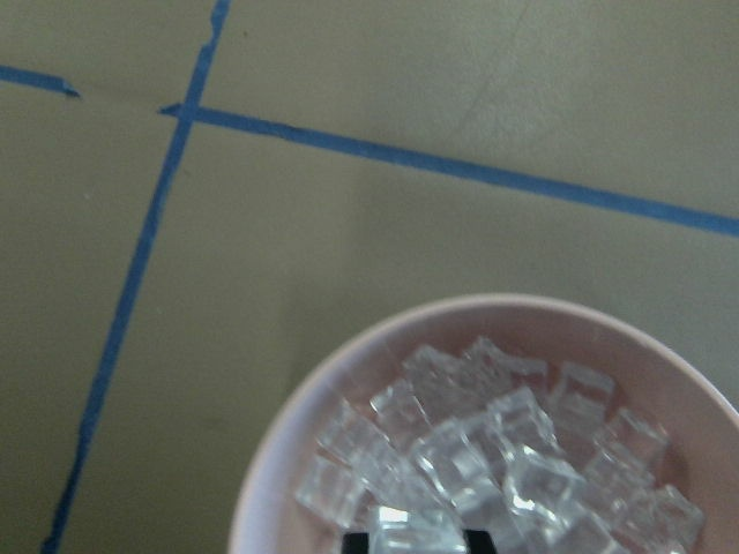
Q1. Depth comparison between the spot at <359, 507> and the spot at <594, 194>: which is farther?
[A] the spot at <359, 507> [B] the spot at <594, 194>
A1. [B] the spot at <594, 194>

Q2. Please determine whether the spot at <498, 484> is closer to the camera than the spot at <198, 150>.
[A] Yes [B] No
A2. [A] Yes

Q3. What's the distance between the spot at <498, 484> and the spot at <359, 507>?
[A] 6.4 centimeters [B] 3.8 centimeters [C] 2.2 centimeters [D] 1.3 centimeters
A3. [A] 6.4 centimeters

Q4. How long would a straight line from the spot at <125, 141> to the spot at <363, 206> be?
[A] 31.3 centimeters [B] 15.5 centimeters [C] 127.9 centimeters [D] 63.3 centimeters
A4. [B] 15.5 centimeters

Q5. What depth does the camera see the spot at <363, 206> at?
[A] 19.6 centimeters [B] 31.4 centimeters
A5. [B] 31.4 centimeters

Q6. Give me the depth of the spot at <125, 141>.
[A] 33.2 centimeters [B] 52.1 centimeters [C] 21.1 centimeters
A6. [A] 33.2 centimeters

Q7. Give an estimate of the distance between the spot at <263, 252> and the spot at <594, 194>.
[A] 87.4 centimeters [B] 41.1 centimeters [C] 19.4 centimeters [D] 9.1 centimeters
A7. [C] 19.4 centimeters

